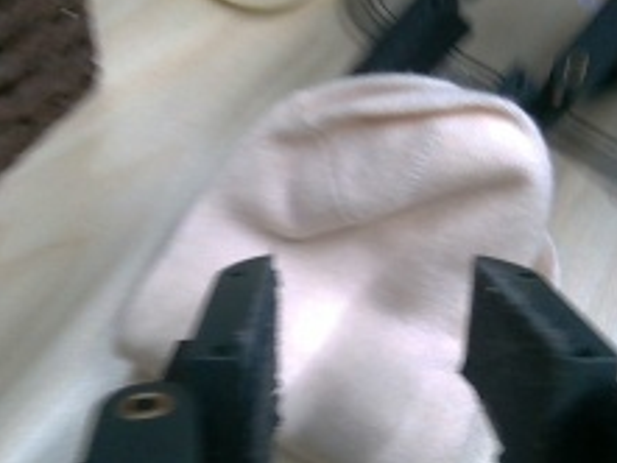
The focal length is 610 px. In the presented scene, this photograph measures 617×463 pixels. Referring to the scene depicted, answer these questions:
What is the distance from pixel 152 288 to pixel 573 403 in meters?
0.090

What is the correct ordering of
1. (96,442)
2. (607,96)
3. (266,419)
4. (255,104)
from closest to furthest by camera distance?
(96,442), (266,419), (255,104), (607,96)

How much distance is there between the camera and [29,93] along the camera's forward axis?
16.8 cm

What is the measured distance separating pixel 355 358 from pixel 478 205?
4.2 cm

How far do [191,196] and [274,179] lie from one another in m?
0.045

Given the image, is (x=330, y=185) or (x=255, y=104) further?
(x=255, y=104)

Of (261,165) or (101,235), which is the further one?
(101,235)

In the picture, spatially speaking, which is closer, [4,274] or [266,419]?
[266,419]

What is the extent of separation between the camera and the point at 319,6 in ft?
0.763

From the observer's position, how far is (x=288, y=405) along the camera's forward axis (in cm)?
13.0

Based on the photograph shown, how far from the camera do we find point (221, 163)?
7.40 inches

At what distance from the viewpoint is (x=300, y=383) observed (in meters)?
0.131

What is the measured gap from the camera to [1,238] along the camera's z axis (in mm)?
165

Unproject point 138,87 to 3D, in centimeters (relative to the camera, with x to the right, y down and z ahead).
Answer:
(-5.5, -4.6, 20.0)

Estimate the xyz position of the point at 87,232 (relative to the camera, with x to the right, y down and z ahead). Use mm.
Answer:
(-61, 1, 169)

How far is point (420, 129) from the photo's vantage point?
0.127 meters

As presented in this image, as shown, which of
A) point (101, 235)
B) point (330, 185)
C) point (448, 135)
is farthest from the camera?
point (101, 235)

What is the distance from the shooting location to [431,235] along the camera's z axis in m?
0.133

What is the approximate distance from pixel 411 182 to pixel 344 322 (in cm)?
3.5

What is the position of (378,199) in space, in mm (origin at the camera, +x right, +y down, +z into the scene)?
(16, -7, 137)

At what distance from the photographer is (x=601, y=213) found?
0.644 ft

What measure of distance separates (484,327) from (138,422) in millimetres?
55

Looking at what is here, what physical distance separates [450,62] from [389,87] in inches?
4.00
